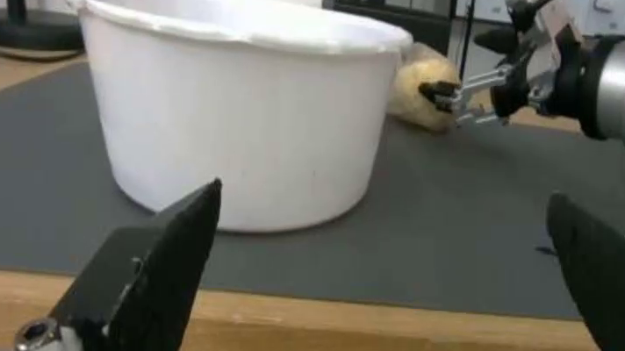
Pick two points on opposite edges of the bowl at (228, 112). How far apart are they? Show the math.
True size ~ 18.0 cm
Edge pixels: (95, 94), (381, 133)
Size in pixels = sqrt((381 - 95)**2 + (133 - 94)**2) = 289 px
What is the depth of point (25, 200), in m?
0.26
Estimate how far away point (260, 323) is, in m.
0.22
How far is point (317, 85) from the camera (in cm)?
23.5
